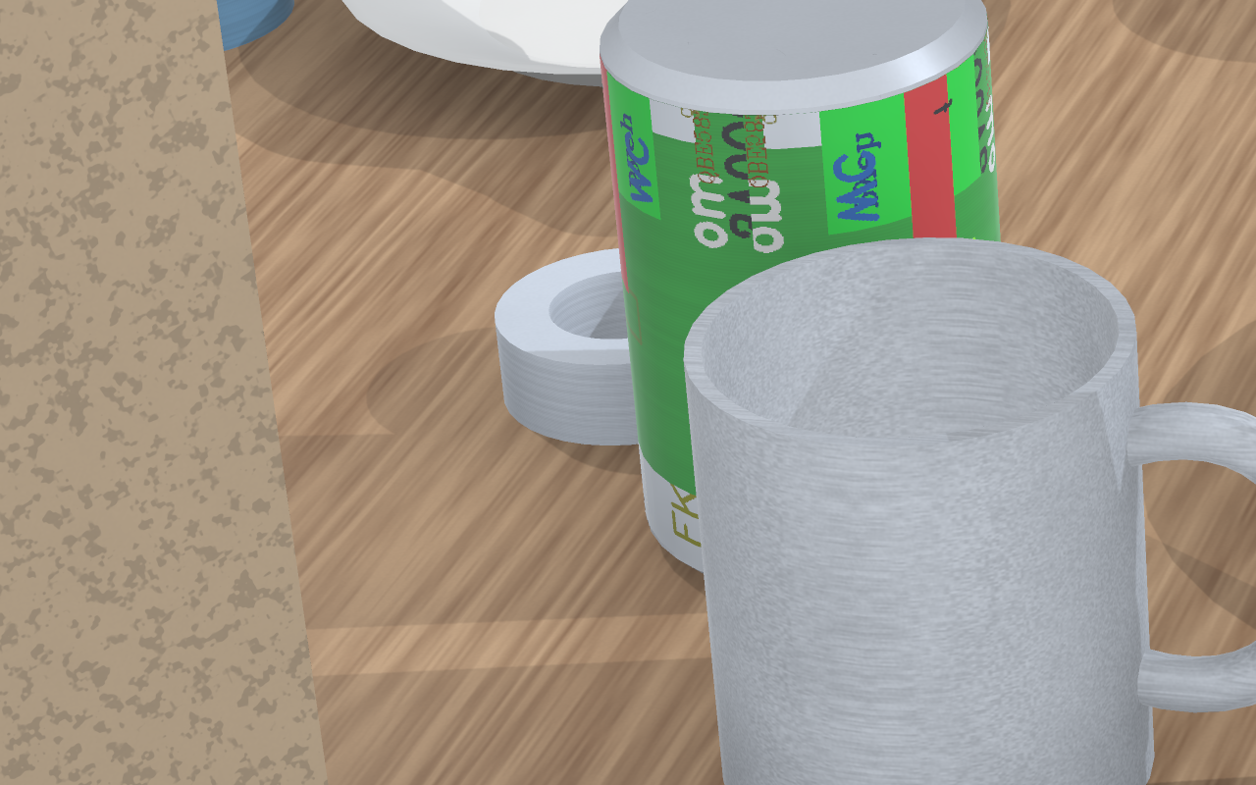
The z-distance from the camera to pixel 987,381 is 826 mm.
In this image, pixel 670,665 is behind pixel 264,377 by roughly 122 mm.
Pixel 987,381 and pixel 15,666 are 193 mm apart.
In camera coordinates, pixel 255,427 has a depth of 743 mm.
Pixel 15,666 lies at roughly 740 mm from the camera.
